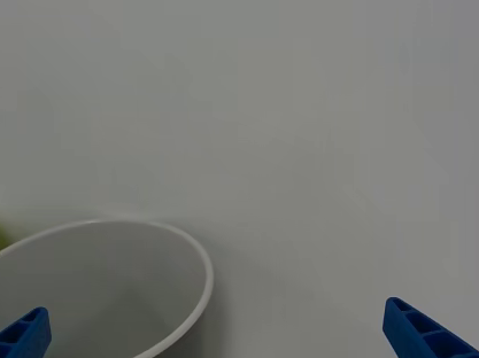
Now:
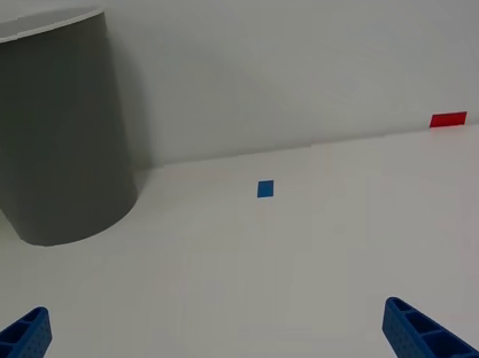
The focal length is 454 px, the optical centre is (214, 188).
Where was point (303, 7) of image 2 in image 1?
[459, 284]
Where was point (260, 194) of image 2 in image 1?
out of view
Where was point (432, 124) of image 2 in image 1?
out of view
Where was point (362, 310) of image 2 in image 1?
out of view
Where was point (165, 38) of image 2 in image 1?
[271, 277]
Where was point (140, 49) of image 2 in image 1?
[236, 281]
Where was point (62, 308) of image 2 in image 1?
out of view
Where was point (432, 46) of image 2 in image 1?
out of view
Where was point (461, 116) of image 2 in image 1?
out of view
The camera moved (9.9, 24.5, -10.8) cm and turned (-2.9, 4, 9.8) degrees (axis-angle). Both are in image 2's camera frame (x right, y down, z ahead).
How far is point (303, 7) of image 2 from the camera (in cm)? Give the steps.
In image 1: (459, 284)
Lens distortion: small
Without the rotation = (459, 284) rotated by (2.9, -4, -9.8) degrees = (428, 219)
Parallax in y = 219 - 7 = 212 px
Pixels from centre = 219 - 188 = 31 px
Depth = (focal length * move down - pixels from centre * move ahead) / parallax = (454 * 24.5 - 31 * (-10.8)) / 212 = (11123 - (-334.8)) / 212 = 11457.8 / 212 = 54.0 cm
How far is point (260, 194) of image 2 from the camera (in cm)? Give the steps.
In image 1: out of view, so can't triangulate
Depth: about 53.2 cm
